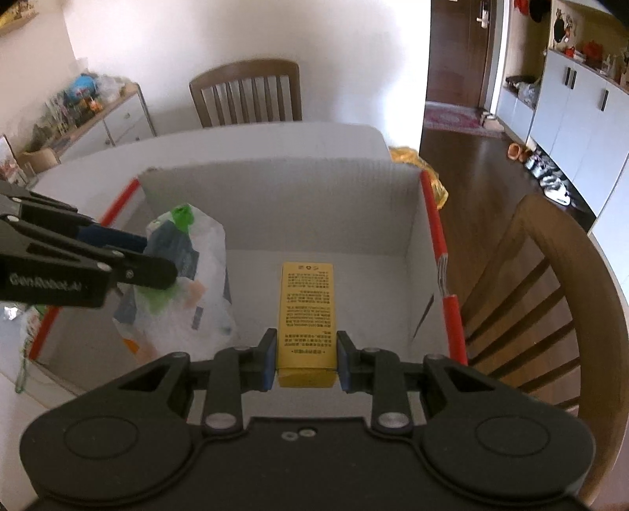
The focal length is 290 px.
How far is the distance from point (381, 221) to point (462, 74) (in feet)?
9.395

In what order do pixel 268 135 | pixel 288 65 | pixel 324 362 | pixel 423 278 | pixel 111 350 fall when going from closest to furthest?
pixel 324 362 → pixel 423 278 → pixel 111 350 → pixel 268 135 → pixel 288 65

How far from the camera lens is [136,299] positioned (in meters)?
0.151

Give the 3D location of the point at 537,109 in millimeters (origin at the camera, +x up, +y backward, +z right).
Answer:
(1185, -1445, 1714)

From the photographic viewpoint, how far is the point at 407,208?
24.2 cm

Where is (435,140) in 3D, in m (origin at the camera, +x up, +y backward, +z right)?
(0.963, -1.917, 0.954)

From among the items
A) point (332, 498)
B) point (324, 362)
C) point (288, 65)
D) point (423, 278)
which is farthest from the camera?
point (288, 65)

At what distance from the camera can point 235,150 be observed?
46.7 cm

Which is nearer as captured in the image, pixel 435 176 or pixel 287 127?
pixel 287 127

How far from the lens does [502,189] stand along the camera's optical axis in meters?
1.525

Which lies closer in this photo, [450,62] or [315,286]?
[315,286]

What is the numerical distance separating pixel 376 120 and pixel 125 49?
1.210m

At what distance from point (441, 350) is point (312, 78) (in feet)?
3.911

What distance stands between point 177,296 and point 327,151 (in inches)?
14.12

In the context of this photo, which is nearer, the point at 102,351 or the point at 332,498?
the point at 332,498

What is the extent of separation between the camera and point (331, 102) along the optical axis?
1090 mm

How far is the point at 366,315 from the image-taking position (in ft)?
0.833

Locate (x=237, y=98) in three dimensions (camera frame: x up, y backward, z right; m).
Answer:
(0.697, -1.034, -0.296)

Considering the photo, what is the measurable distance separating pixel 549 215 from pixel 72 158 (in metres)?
1.268

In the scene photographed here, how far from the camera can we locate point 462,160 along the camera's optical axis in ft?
5.689

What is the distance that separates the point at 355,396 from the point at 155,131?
149.8cm

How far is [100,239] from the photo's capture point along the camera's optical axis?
0.159 metres

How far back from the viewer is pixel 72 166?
0.585 metres
